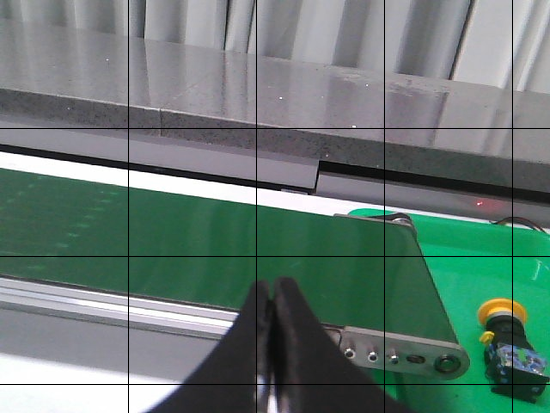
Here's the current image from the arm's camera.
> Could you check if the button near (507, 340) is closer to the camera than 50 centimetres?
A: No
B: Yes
B
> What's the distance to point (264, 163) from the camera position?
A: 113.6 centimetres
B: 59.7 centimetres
B
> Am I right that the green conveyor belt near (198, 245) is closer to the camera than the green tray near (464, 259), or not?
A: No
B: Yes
B
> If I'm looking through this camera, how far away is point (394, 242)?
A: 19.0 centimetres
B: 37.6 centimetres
B
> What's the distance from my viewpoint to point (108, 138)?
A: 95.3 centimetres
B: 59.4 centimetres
B
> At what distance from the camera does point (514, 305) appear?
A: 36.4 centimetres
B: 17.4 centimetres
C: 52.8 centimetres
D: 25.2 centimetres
A
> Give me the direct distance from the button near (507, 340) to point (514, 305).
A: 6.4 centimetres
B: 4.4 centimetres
B
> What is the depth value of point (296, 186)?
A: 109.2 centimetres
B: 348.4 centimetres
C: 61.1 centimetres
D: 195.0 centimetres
C
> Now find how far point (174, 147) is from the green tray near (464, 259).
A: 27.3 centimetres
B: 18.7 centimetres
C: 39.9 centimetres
C
